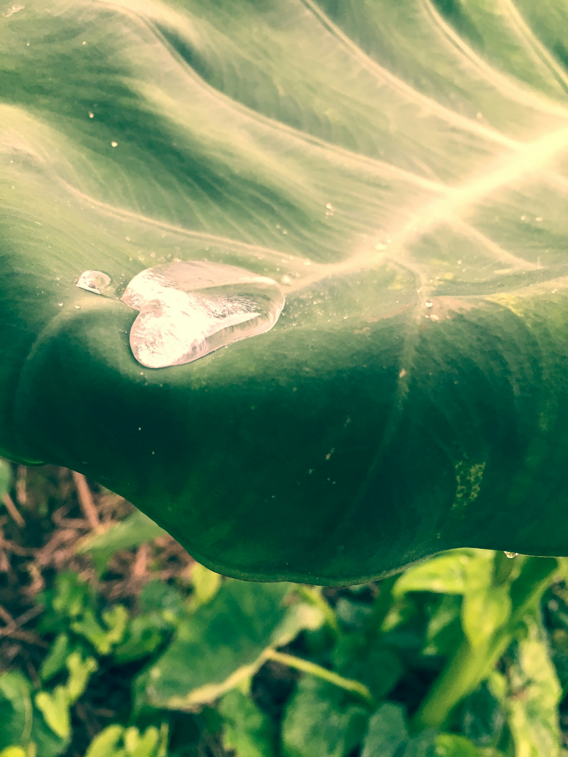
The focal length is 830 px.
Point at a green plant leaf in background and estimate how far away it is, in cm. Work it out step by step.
Pixel: (216, 646)
Endpoints: (138, 709), (288, 588)
Size in pixels = sqrt((288 - 138)^2 + (709 - 588)^2) = 193 px
Physical size: about 10.4 cm
Distance = focal length * physical size / size in pixels = 830 * 10.4 / 193 = 44.7 cm
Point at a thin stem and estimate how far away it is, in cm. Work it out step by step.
Pixel: (324, 675)
Endpoints: (266, 650), (376, 701)
Size in pixels = sqrt((376 - 266)^2 + (701 - 650)^2) = 121 px
Physical size: about 6.5 cm
Distance = focal length * physical size / size in pixels = 830 * 6.5 / 121 = 44.6 cm
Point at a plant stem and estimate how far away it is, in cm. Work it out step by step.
Pixel: (488, 652)
Endpoints: (418, 730), (553, 559)
Size in pixels = sqrt((553 - 418)^2 + (730 - 559)^2) = 218 px
Physical size: about 10.7 cm
Distance = focal length * physical size / size in pixels = 830 * 10.7 / 218 = 40.7 cm
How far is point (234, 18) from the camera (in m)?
0.314
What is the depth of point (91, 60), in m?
0.297
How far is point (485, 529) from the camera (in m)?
0.252
